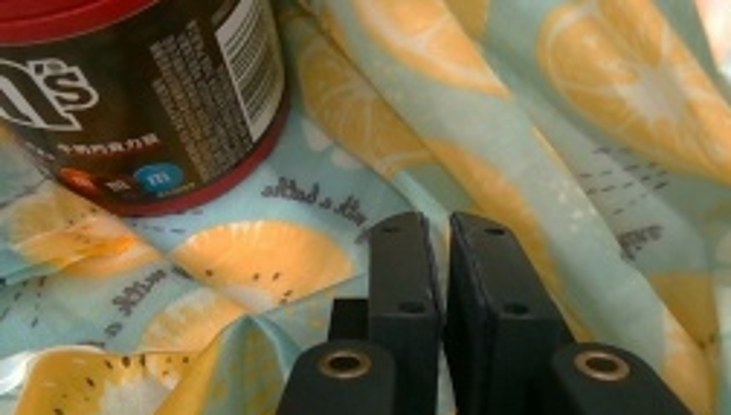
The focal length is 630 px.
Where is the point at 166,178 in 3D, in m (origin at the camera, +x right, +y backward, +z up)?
(-0.042, -0.136, 0.006)

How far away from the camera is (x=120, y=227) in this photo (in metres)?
0.141

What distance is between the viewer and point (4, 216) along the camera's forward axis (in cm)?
14.1

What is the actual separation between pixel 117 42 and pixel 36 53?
1.2 centimetres

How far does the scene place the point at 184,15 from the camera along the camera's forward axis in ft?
0.355

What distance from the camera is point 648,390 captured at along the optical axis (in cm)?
6.3

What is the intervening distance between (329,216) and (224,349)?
5.5cm

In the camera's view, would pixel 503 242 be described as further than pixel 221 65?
No

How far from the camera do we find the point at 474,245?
8.8 centimetres

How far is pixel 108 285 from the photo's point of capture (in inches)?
4.89

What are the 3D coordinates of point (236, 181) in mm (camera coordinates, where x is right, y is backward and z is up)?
(-30, -150, 6)

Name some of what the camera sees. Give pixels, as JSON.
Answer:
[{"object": "cloth", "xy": [578, 100]}]

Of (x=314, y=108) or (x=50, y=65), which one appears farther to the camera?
(x=314, y=108)

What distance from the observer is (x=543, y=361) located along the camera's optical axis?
72 millimetres

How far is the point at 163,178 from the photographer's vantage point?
0.136 meters

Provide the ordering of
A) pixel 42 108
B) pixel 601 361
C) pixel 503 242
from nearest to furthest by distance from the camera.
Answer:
pixel 601 361
pixel 503 242
pixel 42 108

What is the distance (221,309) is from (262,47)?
0.182 ft
